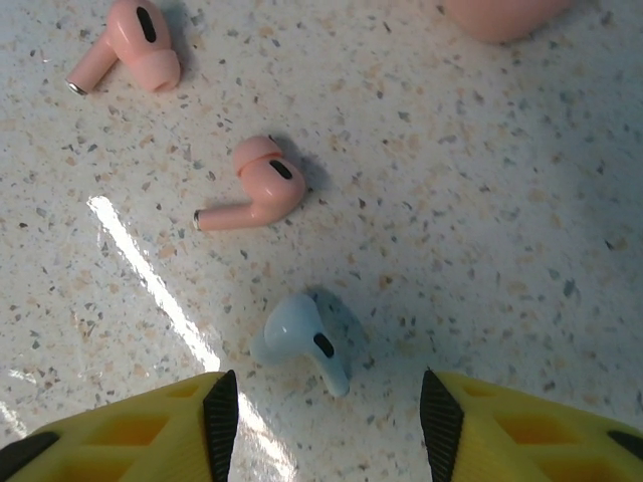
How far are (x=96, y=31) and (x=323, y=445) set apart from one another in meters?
0.137

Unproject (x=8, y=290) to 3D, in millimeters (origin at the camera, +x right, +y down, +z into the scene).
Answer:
(-95, 14, 118)

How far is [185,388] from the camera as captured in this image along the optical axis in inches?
3.16

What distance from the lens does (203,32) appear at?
0.109 metres

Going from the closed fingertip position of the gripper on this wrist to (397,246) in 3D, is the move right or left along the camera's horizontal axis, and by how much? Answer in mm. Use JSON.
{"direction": "right", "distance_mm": 20}

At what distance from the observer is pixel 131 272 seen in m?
0.116

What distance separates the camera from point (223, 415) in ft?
0.273

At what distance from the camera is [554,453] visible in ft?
0.185

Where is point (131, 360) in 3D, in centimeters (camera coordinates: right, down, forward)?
(-5.8, 3.5, 11.8)

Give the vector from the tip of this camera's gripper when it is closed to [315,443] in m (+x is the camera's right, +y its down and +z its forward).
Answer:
(-0.003, 0.025, 0.025)

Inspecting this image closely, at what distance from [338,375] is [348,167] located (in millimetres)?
58

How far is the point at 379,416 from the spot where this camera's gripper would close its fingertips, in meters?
0.032

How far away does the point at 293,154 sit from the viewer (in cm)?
11.1

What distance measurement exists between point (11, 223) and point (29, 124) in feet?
0.098

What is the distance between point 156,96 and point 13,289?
73mm

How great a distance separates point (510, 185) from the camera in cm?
10.9

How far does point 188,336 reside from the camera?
117mm

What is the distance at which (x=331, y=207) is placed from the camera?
111mm

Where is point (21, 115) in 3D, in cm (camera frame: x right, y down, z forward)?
(-8.7, -3.7, 11.3)

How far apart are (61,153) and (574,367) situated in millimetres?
161

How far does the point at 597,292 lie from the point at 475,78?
69 millimetres

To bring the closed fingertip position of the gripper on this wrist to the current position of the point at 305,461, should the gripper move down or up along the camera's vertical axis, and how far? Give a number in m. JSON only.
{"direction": "down", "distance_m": 0.031}
